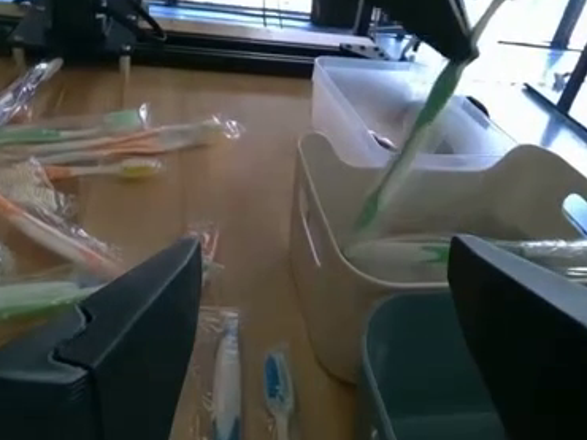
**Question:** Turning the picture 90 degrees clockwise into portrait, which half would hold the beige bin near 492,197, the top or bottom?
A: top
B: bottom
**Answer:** B: bottom

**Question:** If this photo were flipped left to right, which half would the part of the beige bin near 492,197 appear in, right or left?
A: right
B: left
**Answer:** B: left

